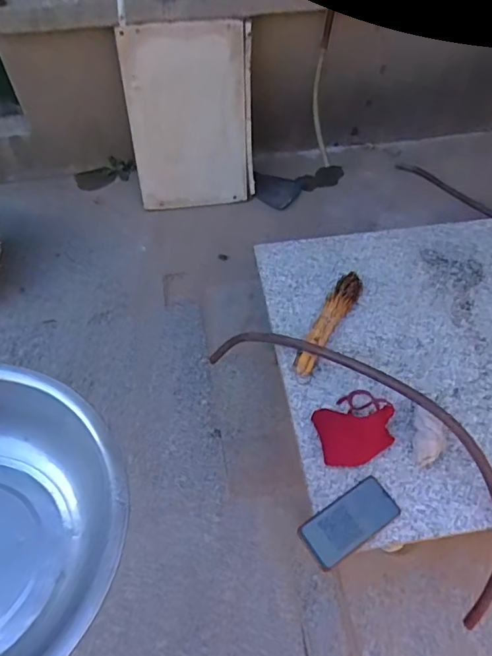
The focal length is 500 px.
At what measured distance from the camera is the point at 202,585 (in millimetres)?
1140

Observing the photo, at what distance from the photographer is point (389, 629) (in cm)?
109.3

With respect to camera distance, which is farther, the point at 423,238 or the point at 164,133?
the point at 164,133

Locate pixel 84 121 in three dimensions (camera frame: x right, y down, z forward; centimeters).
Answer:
(-62.5, -79.8, 193.0)

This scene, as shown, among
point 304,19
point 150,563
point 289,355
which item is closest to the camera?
point 289,355

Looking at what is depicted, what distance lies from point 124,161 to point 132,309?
2.416 feet

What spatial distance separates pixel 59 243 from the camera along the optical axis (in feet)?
6.153

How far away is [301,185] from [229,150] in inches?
12.85

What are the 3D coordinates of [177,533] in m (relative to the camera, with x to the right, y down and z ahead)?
(-0.165, 0.493, 1.196)

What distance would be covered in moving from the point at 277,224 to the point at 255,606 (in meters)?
1.267

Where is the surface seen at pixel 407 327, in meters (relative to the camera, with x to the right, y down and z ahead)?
(0.343, -0.002, 1.055)

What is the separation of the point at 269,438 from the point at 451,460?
0.559 meters

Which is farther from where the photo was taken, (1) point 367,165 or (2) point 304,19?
(1) point 367,165

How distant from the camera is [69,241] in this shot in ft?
6.130

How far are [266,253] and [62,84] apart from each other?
1.179 meters

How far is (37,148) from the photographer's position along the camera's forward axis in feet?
6.556

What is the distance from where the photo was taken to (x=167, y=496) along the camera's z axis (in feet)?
4.100

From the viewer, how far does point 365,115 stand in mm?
1949

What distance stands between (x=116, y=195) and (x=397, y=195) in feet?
3.633

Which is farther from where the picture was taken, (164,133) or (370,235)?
(164,133)

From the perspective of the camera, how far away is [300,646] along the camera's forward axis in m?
1.072

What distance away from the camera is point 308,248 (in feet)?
3.864

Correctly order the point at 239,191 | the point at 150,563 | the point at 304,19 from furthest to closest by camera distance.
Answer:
the point at 239,191 → the point at 304,19 → the point at 150,563
